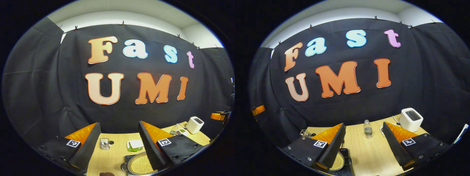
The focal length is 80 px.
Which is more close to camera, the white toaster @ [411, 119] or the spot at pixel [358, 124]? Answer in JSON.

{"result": "white toaster @ [411, 119]"}

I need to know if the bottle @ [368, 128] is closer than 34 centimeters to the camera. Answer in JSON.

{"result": false}

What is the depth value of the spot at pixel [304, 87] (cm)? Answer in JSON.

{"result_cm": 65.6}

